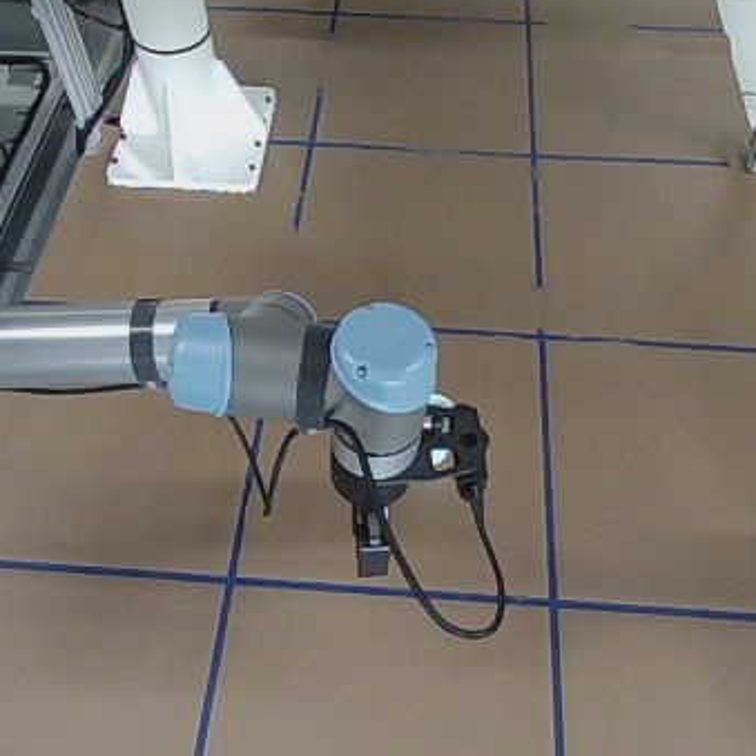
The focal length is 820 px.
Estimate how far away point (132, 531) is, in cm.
106.0
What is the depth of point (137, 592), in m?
1.01
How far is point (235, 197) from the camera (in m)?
1.41
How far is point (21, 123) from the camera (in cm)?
261.1
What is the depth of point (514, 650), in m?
0.98
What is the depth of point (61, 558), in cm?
104.0
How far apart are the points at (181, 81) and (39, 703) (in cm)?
91.3
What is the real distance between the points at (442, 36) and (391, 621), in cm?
119.0
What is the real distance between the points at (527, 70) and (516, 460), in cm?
86.4
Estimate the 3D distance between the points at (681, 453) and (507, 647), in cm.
36.7
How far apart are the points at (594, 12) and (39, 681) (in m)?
1.58
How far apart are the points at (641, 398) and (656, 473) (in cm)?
12.0
